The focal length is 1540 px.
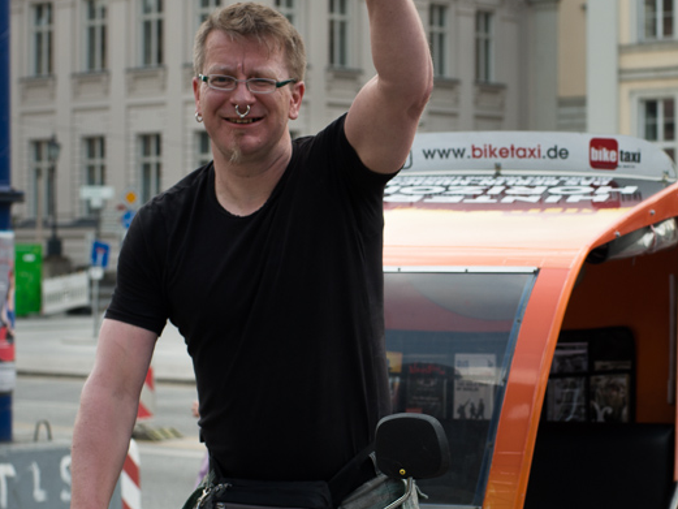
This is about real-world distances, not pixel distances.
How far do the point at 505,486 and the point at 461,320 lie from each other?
651 millimetres

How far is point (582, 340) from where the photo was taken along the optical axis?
5.52m

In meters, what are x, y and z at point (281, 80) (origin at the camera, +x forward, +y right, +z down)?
(2.99, -0.11, -0.34)

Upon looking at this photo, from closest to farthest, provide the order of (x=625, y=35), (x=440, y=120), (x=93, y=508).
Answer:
1. (x=93, y=508)
2. (x=625, y=35)
3. (x=440, y=120)

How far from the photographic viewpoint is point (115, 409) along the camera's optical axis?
303cm

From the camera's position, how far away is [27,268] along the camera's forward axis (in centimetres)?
4245

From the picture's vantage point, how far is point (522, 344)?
13.7ft

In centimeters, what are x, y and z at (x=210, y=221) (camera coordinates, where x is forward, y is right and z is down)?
(306, -25, -6)

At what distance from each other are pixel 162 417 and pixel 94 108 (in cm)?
3662

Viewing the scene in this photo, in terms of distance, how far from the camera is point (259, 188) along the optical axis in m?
3.06

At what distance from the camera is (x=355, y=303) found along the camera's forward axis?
2.97 meters

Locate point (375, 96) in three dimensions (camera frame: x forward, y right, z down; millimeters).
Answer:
(2854, 68, -290)

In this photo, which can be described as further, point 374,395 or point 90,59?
point 90,59

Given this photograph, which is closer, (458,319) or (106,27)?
(458,319)

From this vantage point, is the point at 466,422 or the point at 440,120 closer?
the point at 466,422

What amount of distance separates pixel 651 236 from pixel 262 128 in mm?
2280

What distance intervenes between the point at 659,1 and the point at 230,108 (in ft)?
130

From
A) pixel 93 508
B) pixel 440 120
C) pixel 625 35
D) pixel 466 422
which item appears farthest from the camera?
pixel 440 120

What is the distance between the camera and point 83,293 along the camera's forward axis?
45366 mm

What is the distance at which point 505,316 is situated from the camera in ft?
14.1

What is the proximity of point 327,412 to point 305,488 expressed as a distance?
15 centimetres

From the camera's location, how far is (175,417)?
1701 cm

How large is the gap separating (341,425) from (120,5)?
50076 millimetres
